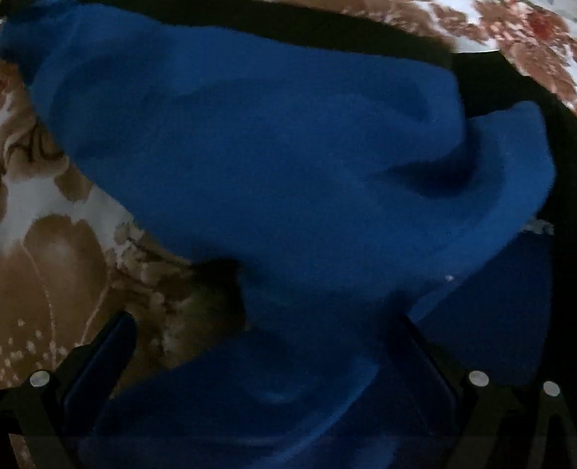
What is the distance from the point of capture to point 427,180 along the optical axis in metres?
0.12

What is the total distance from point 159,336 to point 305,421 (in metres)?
0.07

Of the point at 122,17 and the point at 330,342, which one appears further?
the point at 122,17

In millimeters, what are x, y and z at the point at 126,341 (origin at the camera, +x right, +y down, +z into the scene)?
(-60, 41, 97)

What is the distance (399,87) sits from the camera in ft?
0.42

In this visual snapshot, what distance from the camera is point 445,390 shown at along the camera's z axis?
0.07 meters

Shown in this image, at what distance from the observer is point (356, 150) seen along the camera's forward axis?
0.384 ft

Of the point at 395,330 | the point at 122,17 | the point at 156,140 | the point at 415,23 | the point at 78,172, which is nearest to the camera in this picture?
the point at 395,330

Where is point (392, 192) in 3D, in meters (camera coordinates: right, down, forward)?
(0.042, -0.016, 0.115)

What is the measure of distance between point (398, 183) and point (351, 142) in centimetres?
2.6

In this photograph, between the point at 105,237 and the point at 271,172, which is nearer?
the point at 271,172

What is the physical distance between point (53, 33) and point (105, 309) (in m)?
0.25

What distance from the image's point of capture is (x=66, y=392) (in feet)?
0.18

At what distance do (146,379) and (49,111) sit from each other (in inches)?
7.62

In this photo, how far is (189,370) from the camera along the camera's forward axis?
11.6 centimetres

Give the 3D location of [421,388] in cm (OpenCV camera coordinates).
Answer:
(4.4, 4.9, 8.2)

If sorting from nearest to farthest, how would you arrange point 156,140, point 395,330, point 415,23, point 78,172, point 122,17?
point 395,330, point 156,140, point 78,172, point 122,17, point 415,23

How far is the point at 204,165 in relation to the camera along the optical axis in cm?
12.0

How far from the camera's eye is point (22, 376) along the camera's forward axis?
0.329ft

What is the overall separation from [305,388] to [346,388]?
1.7 cm

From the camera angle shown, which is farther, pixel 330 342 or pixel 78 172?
pixel 78 172

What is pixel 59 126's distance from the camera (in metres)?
0.15

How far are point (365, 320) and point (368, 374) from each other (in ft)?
0.08
